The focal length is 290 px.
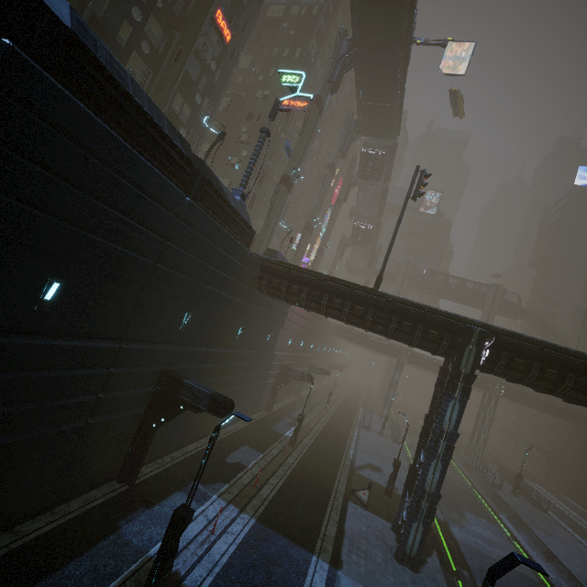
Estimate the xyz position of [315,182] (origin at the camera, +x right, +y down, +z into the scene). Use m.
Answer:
(3.95, -20.42, 53.78)

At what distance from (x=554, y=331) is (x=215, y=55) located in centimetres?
6685

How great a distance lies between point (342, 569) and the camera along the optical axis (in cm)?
1230

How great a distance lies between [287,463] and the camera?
19.9 m

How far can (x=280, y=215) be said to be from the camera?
2920 centimetres

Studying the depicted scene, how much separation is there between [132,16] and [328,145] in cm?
4287

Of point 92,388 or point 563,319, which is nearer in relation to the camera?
point 92,388

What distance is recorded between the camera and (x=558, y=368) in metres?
13.9

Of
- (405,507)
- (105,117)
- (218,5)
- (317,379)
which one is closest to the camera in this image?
(105,117)

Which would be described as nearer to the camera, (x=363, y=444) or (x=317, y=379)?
(x=363, y=444)

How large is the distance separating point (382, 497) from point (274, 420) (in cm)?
1105

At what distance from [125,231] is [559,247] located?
88817mm

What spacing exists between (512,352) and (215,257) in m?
15.2

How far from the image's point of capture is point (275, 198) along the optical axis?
27.8 meters

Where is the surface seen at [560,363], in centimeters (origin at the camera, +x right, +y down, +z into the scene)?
(1236, 324, 1357)

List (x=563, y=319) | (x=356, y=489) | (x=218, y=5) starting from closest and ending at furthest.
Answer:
(x=356, y=489), (x=218, y=5), (x=563, y=319)

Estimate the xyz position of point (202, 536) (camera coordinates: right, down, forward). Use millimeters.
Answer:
(-3498, 9299, 11250)

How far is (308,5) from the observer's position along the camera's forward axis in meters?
35.2

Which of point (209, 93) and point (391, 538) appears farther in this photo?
point (209, 93)

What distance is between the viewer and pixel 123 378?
11.1 meters

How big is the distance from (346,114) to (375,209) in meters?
19.7

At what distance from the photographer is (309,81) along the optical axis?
39.8 m

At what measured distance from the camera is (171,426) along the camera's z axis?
50.9ft
